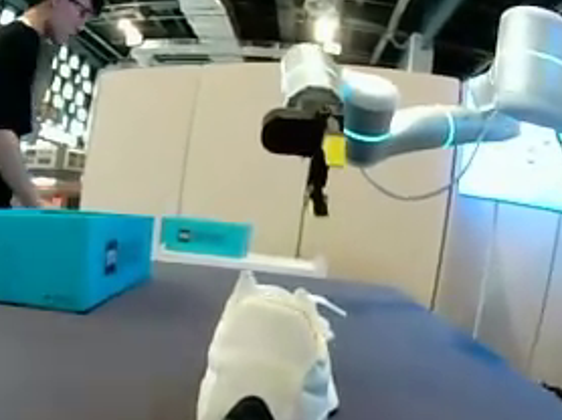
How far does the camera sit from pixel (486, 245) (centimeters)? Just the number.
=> 229
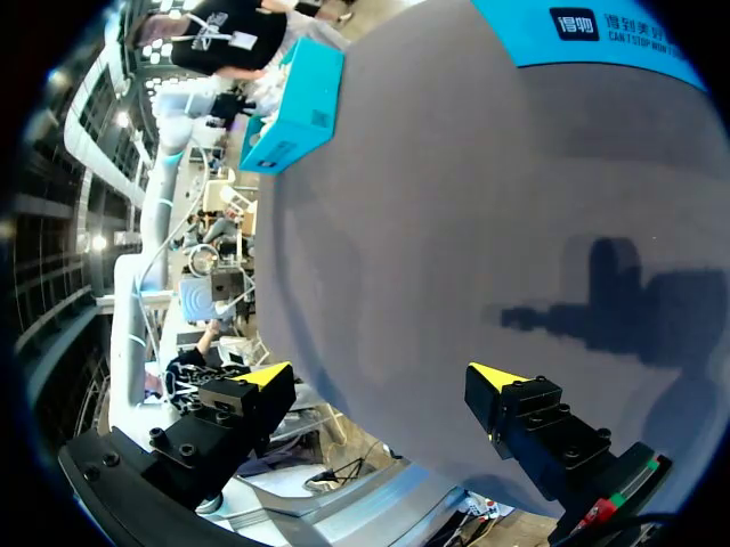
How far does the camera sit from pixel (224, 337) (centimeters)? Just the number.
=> 377
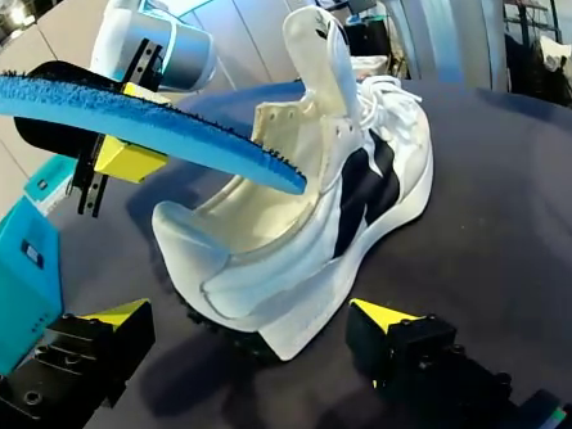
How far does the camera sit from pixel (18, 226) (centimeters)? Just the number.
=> 30
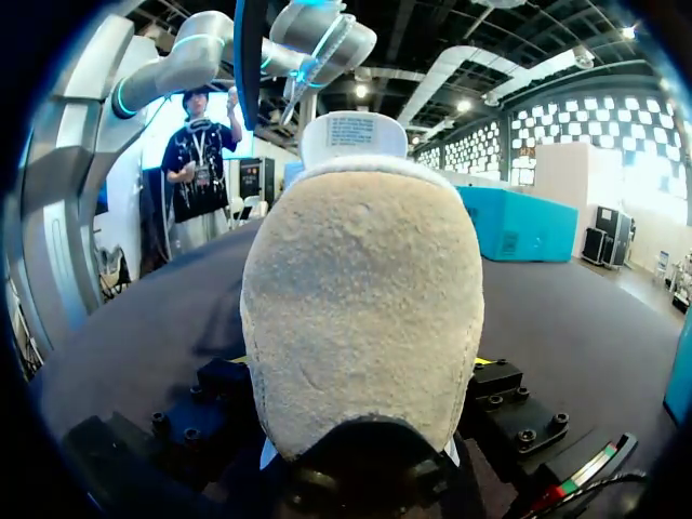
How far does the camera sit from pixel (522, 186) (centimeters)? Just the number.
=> 461
